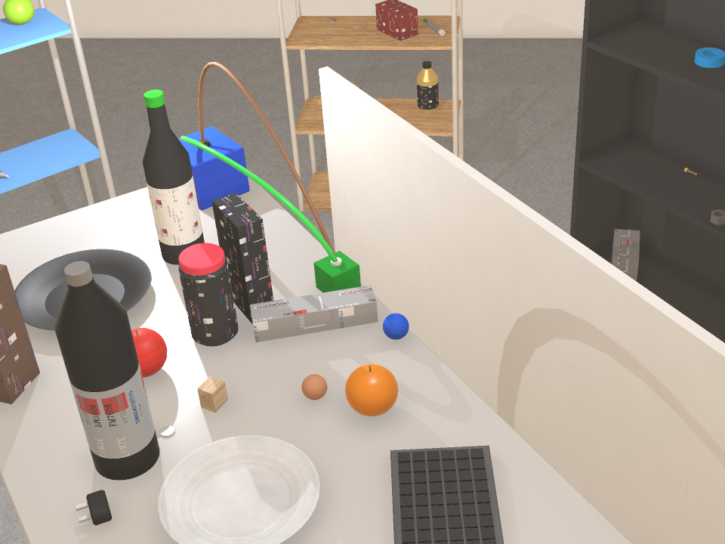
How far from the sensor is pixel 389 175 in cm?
197.3

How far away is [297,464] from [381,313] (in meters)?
0.351

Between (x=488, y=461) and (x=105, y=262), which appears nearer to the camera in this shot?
(x=488, y=461)

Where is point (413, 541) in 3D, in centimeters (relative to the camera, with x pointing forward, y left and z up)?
(124.5, -6.1, -32.0)

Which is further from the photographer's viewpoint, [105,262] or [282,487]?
[105,262]

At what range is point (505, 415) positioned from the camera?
1.887m

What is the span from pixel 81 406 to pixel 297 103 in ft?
9.716

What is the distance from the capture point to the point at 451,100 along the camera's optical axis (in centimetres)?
342.8

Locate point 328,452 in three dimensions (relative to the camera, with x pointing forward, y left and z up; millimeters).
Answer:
(1397, 45, -241)

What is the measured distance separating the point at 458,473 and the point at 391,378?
6.67 inches

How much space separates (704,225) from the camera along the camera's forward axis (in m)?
2.203

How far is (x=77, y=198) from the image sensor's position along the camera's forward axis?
11.974 ft

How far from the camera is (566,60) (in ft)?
14.214

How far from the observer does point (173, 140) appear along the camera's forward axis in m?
1.676

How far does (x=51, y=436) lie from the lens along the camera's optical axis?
1456 millimetres

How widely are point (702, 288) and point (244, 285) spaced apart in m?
1.344

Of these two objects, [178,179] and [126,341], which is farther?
[178,179]
